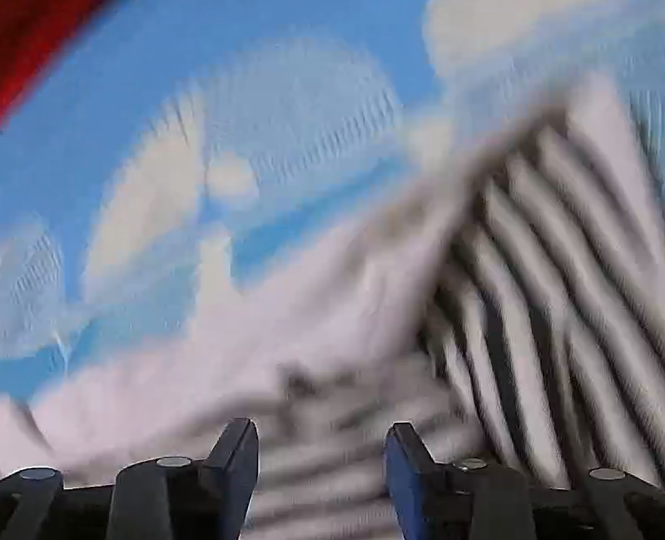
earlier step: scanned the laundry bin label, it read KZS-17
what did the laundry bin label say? KZS-17
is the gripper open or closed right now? it's open
Along the viewing direction, how far away is the point at (x=557, y=279) in mm? 205mm
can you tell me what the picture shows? a blurry close-up of a robot gripper over striped fabric with a pale pinkish-white part, lying on a blue, light blue and cream patterned surface, with a bit of red in the top left corner.
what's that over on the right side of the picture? black and white striped fabric
Find the distance between the spot at (x=563, y=248) and the camera. [mm] 210mm
